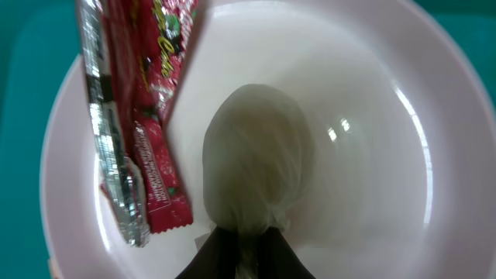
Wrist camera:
How far past the fingertips, in the pointing direction, is the teal tray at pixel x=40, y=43? In millimeters, please. -> approx. 83 millimeters
If I wanted my jaws lined up with the teal tray, how far would I slide sideways? In millimeters, please. -> 121 millimeters to the left
In this image, is the plate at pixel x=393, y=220 less than 30 millimeters from the tips of the fingers? -> no
